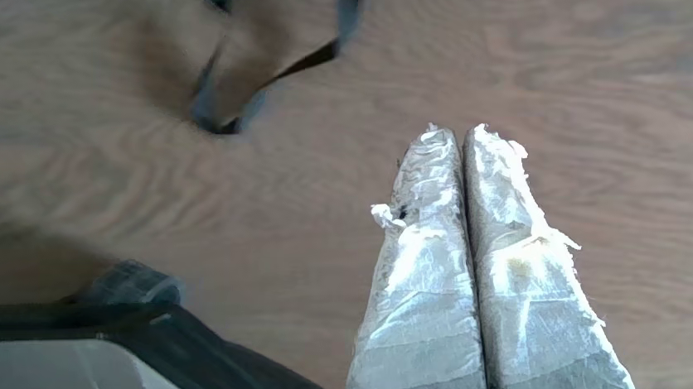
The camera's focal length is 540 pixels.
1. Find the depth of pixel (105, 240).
64.2 centimeters.
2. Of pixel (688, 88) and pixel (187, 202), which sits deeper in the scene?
Pixel (187, 202).
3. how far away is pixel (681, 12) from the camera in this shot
49.9 centimeters.
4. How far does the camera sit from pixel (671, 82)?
50.6 centimeters.
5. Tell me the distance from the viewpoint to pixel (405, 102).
56.3 centimeters.
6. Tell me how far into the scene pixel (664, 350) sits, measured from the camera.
52.9 centimeters.
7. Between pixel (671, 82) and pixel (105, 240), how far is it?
63.7 centimeters.
